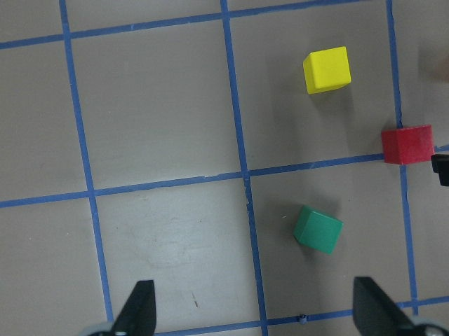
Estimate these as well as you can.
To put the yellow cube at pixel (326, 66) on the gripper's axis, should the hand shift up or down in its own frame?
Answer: up
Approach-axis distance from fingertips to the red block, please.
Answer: approximately 29.9 centimetres
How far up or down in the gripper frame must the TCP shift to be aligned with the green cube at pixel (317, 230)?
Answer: down: 6.2 centimetres
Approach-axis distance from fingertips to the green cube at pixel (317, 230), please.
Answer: approximately 29.1 centimetres
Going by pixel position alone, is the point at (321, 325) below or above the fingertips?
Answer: below
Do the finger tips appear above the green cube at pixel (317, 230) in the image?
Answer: no
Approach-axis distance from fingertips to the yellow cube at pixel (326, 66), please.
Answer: approximately 30.4 centimetres
